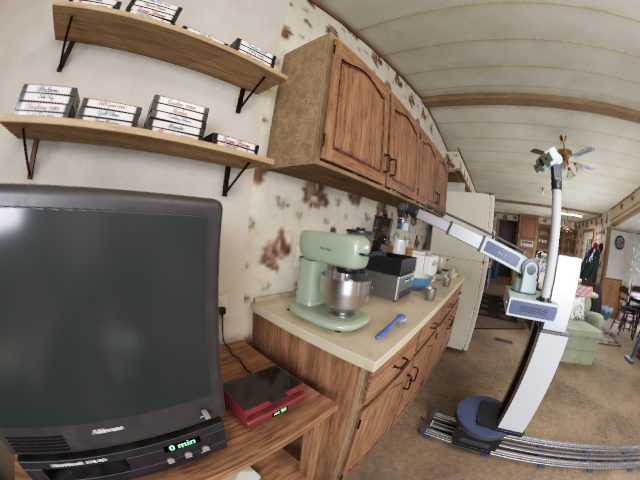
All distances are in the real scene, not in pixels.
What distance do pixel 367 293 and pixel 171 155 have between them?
862 millimetres

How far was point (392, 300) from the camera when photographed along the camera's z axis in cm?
126.4

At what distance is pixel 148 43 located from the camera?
463mm

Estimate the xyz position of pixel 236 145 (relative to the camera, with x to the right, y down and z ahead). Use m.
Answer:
(-0.279, -0.315, 0.744)

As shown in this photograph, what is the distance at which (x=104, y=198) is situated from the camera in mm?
238

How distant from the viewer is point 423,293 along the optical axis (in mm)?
1487

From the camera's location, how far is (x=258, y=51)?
2.350 ft

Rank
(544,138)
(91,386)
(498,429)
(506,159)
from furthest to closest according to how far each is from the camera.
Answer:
(506,159) → (544,138) → (498,429) → (91,386)

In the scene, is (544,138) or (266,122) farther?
(544,138)

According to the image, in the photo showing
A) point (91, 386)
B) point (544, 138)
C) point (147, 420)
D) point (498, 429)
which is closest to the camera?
point (91, 386)

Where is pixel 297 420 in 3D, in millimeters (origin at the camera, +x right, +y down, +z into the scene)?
(-64, 513, 563)

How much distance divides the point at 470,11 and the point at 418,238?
2.375 meters

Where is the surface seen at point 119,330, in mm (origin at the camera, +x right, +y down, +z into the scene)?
(-299, 135, 261)

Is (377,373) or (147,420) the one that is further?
(377,373)

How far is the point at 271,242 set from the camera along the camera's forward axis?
1109mm

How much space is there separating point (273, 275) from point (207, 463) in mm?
864

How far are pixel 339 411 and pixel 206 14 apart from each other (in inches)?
65.27

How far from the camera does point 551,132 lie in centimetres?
199.5

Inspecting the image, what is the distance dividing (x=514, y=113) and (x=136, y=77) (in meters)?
3.554

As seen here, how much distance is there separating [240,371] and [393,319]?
668mm

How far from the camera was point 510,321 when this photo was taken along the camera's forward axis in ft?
10.458

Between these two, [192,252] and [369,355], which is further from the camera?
[369,355]

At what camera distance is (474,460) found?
0.837 metres
